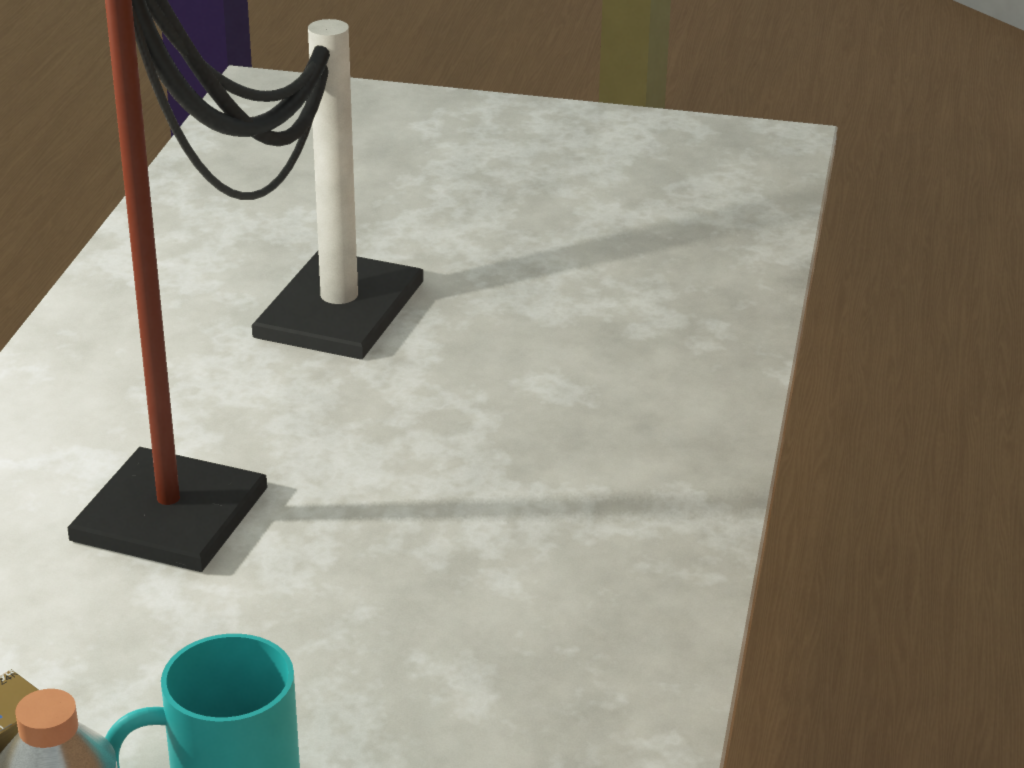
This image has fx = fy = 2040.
Depth estimate for the spot at (285, 587), please. (Unit: cm) Round it. Spell it out.
One hundred thirty-three centimetres
What is the depth value of the spot at (386, 300)? (Unit: cm) Round it. Spell it out.
One hundred sixty centimetres
What depth does the camera see the spot at (456, 102) at? (Unit: cm) Round it. Spell it out.
One hundred ninety-four centimetres
Which of these two is further from the camera: the spot at (846, 183), the spot at (176, 697)?
The spot at (846, 183)
